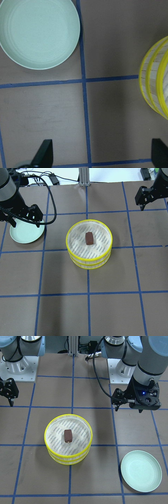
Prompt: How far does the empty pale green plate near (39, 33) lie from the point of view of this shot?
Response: 0.411 m.

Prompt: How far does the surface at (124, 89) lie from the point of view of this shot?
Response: 0.427 m.

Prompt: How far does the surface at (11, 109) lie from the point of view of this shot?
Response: 0.443 m.

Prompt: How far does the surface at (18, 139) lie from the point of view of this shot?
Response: 0.453 m.

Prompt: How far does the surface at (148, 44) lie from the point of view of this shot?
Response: 0.410 m.

